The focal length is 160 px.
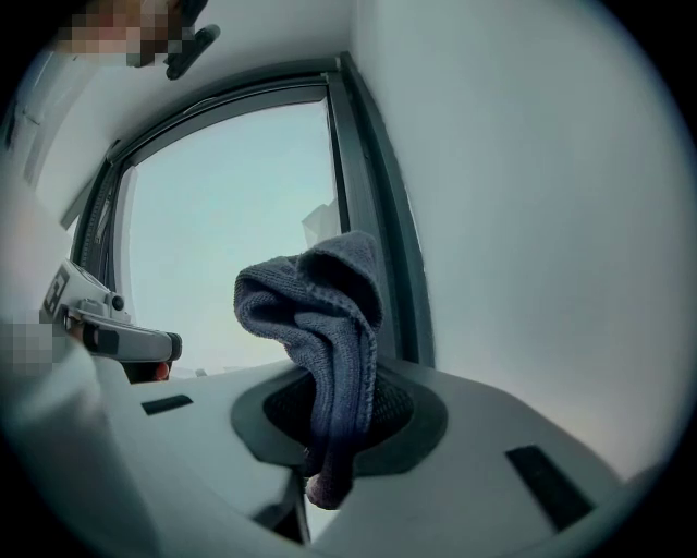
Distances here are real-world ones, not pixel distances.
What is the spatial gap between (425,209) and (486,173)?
2.99 inches

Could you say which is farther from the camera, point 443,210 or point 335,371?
point 443,210

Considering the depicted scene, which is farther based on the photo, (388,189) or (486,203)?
(388,189)

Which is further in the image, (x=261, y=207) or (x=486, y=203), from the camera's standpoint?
(x=261, y=207)

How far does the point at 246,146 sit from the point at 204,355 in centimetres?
56.5

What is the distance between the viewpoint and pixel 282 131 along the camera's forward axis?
0.335 meters

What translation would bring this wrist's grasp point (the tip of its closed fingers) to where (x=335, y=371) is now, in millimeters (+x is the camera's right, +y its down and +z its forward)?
(0, -3, -27)

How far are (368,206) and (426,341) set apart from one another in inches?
6.54

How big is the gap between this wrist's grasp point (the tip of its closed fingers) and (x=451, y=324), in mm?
99

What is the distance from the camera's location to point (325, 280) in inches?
3.29

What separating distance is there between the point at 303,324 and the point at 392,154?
0.217 metres

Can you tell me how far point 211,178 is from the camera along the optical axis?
12.41 inches

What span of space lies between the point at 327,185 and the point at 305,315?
35.0 cm

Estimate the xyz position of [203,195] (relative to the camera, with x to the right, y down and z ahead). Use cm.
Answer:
(-37.3, -20.5, 31.3)

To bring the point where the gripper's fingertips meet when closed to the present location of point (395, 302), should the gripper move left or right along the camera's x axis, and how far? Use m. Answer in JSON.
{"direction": "right", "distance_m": 0.059}

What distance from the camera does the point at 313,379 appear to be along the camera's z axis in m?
0.081

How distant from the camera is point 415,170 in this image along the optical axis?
0.486 ft

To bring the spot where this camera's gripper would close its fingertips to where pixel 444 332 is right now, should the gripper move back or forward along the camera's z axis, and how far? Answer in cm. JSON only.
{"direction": "forward", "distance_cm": 3.1}

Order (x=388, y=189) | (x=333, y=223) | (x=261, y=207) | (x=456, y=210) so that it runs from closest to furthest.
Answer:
(x=456, y=210) < (x=388, y=189) < (x=333, y=223) < (x=261, y=207)

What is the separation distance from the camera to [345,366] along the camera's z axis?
0.258 feet

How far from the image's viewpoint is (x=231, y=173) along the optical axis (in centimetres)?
32.3

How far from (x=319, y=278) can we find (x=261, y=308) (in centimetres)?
3.9

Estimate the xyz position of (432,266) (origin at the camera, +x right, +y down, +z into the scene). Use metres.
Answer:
(0.080, -0.009, 0.148)

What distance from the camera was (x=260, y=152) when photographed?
331 millimetres

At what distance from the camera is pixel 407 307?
16.6 cm

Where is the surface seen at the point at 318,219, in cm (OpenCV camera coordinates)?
(-6.1, -11.3, 31.6)

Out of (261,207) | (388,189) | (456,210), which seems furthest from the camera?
(261,207)
